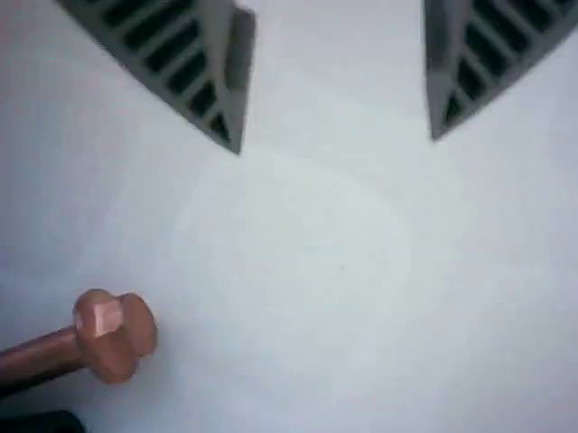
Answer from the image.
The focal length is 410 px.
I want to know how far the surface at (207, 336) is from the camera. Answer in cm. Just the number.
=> 20.7
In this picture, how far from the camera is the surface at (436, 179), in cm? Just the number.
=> 20.0
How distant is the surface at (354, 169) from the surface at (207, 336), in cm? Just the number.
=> 11.1
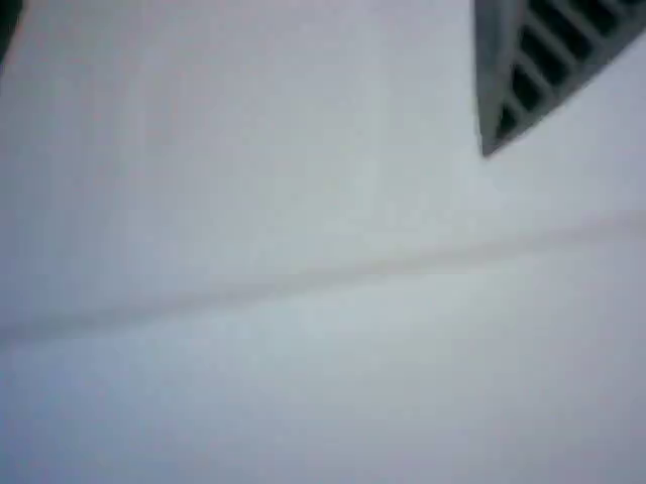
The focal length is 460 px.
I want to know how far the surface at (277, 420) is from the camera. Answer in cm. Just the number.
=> 22.8
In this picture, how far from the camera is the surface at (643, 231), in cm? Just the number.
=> 20.9
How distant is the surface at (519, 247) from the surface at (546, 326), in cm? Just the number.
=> 4.4
